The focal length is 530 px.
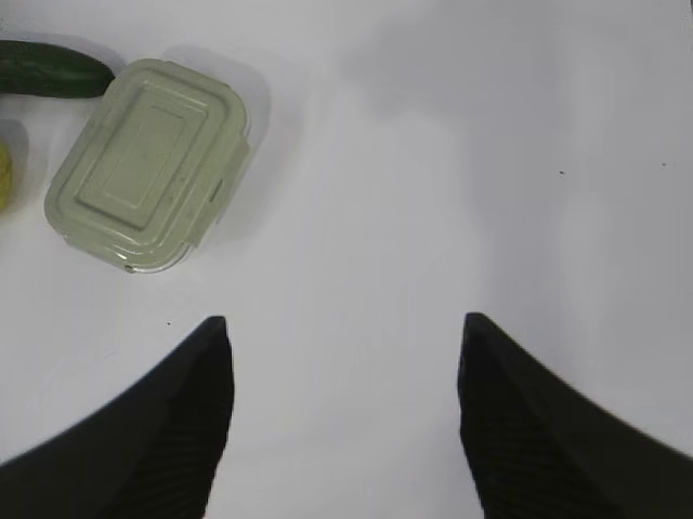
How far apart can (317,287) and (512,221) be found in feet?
0.512

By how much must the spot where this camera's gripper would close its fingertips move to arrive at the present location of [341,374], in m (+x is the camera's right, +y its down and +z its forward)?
(-0.004, 0.072, 0.261)

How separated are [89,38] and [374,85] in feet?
0.791

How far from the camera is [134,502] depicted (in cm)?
6.6

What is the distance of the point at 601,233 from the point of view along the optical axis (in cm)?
40.1

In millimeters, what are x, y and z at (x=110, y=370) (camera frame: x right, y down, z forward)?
(-172, 95, 386)

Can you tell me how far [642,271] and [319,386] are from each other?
0.250m

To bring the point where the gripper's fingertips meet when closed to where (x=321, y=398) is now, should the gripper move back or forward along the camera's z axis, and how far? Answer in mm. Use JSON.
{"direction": "forward", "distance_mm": 257}

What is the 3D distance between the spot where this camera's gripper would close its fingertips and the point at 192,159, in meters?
0.272

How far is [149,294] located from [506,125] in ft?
0.996

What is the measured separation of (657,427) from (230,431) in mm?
297

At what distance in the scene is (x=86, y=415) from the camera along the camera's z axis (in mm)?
380

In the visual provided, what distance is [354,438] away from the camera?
37.2 cm

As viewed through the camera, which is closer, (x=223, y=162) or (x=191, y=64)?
(x=223, y=162)

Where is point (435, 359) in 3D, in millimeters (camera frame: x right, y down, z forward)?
(62, 86, 382)

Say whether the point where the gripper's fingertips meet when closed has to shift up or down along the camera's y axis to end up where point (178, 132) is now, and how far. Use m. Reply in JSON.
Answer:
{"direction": "up", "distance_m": 0.099}

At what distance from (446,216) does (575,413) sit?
0.332 metres

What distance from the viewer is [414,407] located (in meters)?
0.376

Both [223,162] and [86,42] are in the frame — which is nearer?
[223,162]

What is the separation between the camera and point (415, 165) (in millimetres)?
416

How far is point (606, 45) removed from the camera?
1.432 feet

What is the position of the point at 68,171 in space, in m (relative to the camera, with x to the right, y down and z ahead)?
(-0.188, -0.046, 0.360)

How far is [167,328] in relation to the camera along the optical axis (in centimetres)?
39.2

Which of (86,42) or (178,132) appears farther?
(86,42)

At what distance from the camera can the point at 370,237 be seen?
40.4 cm
